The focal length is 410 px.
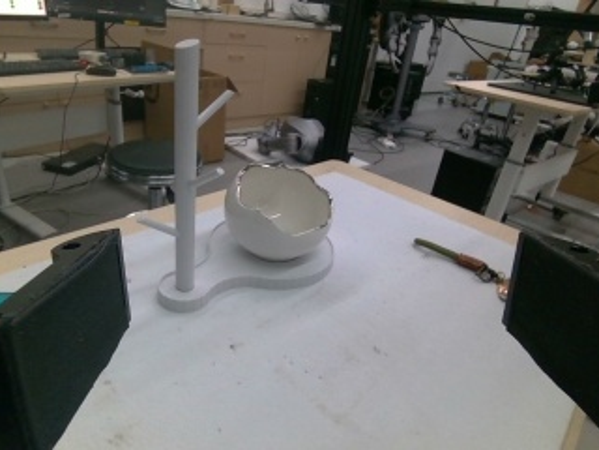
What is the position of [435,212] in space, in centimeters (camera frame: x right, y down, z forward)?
(24.4, -2.2, 75.1)

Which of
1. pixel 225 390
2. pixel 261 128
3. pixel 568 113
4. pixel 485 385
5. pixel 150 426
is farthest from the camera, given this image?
pixel 261 128

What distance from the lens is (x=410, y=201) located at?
2.566 ft

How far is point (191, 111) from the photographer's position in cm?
35.2

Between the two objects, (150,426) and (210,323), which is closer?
(150,426)

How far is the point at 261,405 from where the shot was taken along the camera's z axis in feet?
1.119

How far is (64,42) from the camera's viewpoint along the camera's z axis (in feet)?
7.320

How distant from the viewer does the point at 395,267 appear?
568 millimetres

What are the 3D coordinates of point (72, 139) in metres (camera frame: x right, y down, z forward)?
(-1.222, -0.458, 2.104)

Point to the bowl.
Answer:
(276, 220)

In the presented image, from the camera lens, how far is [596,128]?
10.549 ft

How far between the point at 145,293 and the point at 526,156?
2271 mm

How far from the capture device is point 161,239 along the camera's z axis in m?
0.548

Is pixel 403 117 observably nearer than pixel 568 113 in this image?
No

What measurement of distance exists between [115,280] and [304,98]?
3795mm

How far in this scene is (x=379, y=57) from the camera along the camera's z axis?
3.952 metres

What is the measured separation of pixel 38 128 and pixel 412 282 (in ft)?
6.581

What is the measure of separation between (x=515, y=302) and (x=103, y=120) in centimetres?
234.4
